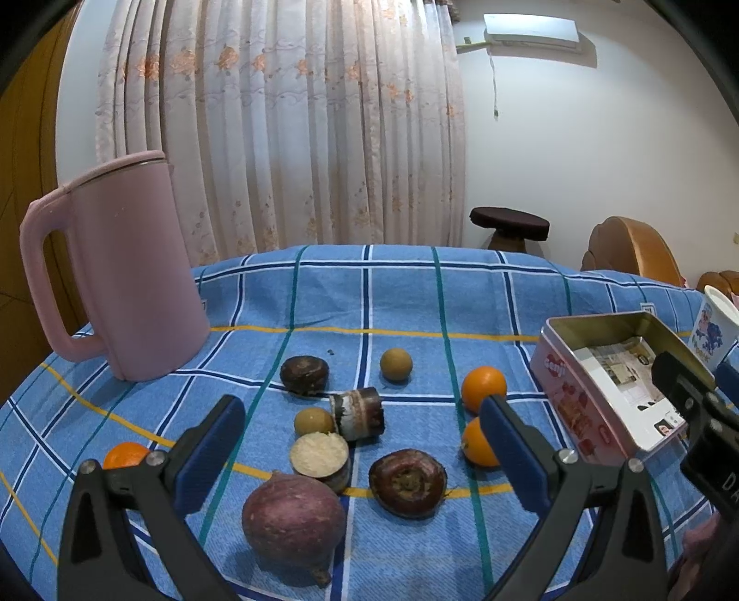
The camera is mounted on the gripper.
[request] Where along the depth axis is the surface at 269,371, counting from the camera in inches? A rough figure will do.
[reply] 9 inches
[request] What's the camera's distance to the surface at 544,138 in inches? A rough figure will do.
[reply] 63 inches
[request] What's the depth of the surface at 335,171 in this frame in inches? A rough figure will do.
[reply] 46 inches
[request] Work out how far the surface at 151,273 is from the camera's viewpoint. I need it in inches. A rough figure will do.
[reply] 8 inches
